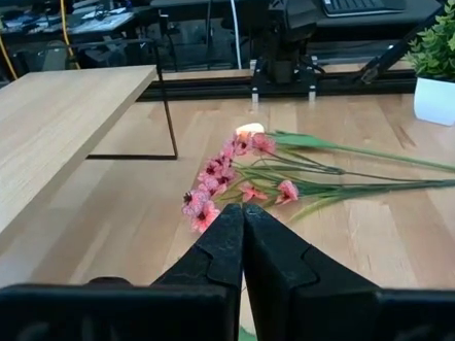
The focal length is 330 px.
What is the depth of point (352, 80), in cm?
62.0
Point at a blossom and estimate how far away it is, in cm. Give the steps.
Pixel: (203, 216)
Edges: (193, 229), (215, 205)
Size in pixels = √((215 - 193)² + (229 - 205)²) = 33 px
Actual size ≈ 3.4 cm
Distance = focal length × actual size / size in pixels = 330 × 3.4 / 33 = 34.0 cm
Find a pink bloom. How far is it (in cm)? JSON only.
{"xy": [287, 189], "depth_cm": 37.9}
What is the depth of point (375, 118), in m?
0.54
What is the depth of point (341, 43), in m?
0.87
